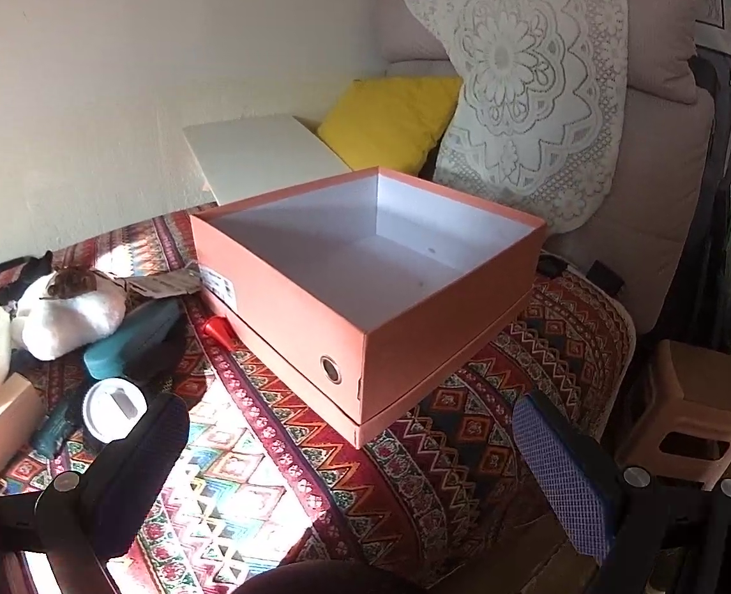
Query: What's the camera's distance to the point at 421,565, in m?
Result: About 0.312 m.
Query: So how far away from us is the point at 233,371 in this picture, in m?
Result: It's roughly 0.407 m from the lens.
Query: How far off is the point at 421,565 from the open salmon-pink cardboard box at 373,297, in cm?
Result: Approximately 34.8 cm.
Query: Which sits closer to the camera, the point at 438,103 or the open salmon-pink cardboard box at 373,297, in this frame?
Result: That would be the open salmon-pink cardboard box at 373,297.
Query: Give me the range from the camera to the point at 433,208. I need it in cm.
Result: I'd estimate 59.9 cm.
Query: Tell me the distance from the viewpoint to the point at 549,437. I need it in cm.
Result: About 8.7 cm from the camera.
